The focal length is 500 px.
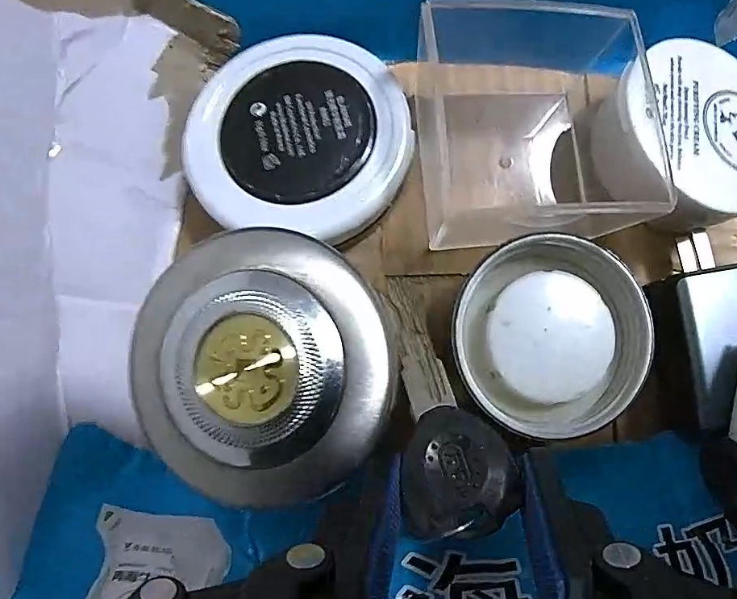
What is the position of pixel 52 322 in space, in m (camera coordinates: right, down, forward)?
(-0.107, 0.005, 0.142)

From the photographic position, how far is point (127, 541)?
0.129m

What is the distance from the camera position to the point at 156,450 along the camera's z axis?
0.374 feet

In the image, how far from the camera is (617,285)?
0.468ft

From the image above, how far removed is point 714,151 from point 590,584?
139mm

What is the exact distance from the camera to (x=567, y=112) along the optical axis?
6.79 inches

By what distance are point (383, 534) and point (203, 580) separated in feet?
0.226

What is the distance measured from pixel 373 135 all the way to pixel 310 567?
12.2cm

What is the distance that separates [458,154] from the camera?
173mm

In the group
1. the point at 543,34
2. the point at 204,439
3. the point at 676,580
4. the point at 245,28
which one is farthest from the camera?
the point at 245,28

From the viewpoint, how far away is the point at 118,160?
0.509ft

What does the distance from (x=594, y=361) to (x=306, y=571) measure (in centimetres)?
11.0

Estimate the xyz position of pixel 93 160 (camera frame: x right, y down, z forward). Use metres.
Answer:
(-0.097, -0.048, 0.148)

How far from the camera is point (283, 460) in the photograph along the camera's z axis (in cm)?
11.0

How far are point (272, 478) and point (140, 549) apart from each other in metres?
0.062

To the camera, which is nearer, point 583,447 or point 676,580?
point 676,580

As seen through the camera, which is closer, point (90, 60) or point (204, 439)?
point (204, 439)

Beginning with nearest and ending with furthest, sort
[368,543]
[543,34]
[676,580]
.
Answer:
[676,580] → [368,543] → [543,34]

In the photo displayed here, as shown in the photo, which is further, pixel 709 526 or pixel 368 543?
pixel 709 526

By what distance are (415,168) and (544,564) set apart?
13.7cm

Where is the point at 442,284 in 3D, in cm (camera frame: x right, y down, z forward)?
(2.5, -0.5, 17.0)

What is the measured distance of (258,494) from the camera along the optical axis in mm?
111

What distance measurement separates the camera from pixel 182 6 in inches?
5.90
